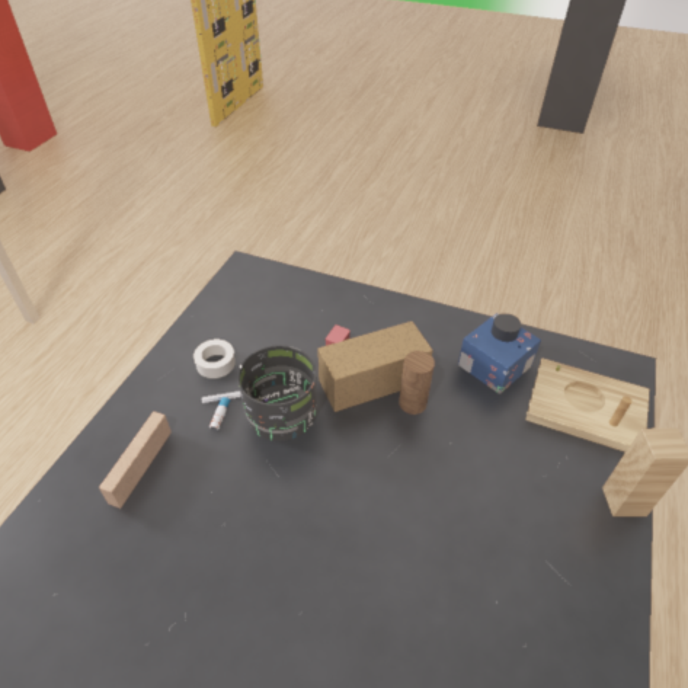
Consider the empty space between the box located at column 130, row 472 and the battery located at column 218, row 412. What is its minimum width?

45 mm.

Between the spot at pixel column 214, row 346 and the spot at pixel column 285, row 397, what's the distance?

122 mm.

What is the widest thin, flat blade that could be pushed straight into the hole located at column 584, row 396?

47 mm.

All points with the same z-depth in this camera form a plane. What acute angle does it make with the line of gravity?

46 degrees.

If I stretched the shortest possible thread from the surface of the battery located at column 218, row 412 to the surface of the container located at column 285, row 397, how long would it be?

22 mm.

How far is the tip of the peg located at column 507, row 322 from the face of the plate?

18 mm.

